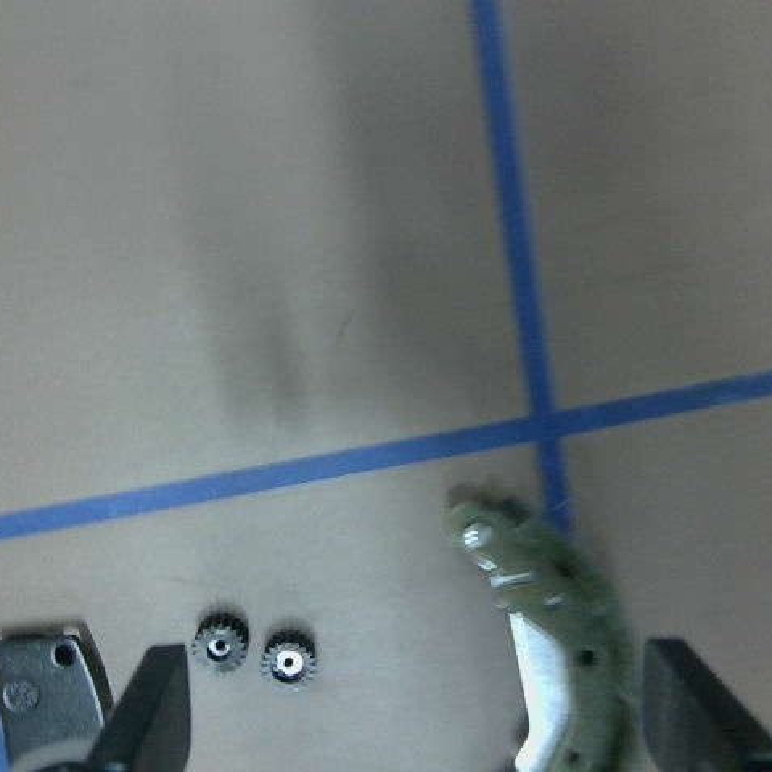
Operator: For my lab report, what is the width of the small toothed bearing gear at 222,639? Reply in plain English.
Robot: 20 mm, roughly.
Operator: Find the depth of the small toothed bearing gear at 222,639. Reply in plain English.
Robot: Maybe 285 mm.
